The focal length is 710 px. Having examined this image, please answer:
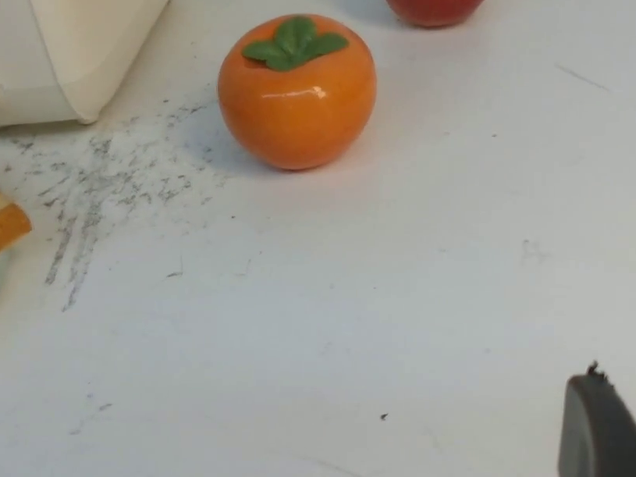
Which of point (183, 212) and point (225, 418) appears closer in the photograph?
point (225, 418)

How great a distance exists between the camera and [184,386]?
11.12 inches

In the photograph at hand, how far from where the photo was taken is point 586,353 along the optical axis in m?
0.266

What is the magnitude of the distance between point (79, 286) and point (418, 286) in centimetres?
15.7

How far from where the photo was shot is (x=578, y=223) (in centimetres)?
32.0

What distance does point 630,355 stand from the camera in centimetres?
26.2

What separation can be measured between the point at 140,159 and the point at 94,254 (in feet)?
0.252

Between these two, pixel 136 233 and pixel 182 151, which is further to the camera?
pixel 182 151

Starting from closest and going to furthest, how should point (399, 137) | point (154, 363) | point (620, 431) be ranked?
point (620, 431) < point (154, 363) < point (399, 137)

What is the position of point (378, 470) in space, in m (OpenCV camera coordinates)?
(0.021, 0.080, 0.242)

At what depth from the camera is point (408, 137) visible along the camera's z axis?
391 millimetres

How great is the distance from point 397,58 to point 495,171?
0.449 feet

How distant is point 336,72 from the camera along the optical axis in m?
0.347

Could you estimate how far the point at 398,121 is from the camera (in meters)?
0.403

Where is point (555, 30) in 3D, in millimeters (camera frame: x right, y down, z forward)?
(155, -136, 460)

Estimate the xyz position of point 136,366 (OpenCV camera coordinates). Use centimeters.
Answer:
(-7.4, 5.3, 29.4)

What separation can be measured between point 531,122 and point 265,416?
0.732 feet

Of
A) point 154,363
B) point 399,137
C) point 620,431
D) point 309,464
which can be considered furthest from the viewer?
point 399,137

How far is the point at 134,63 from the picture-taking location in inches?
19.68

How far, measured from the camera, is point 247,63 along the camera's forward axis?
0.360 meters

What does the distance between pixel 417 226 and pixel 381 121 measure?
95 millimetres

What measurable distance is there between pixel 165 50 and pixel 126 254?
21.4cm

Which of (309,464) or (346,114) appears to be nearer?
(309,464)
